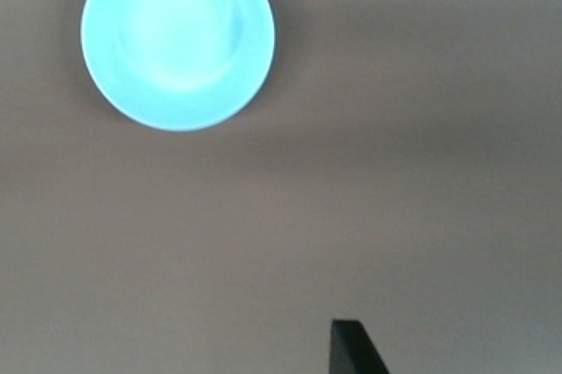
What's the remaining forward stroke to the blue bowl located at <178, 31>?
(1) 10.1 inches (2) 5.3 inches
1
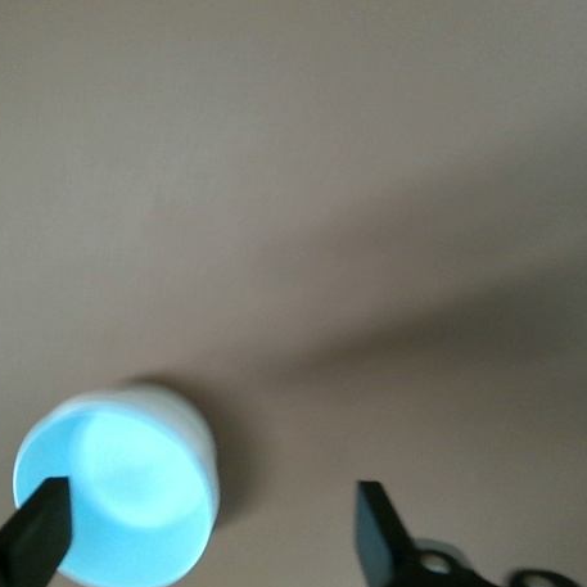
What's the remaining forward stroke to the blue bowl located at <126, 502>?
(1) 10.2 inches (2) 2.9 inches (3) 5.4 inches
3
